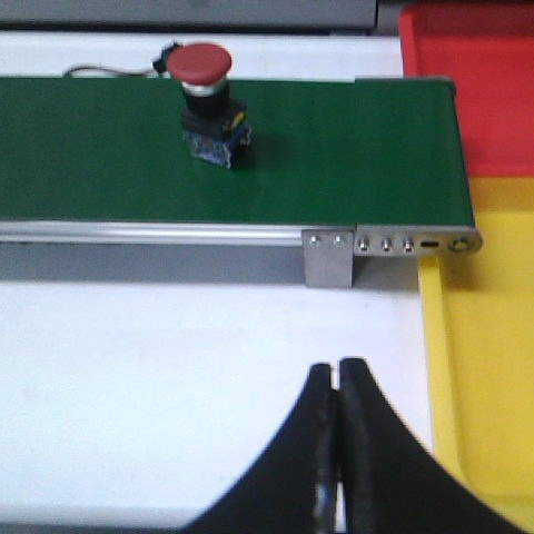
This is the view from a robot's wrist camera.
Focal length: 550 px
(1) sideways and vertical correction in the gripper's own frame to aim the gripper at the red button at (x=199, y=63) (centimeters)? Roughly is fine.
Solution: Left: 9 centimeters, up: 6 centimeters
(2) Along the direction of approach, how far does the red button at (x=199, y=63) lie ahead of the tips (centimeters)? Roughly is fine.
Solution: Approximately 25 centimeters
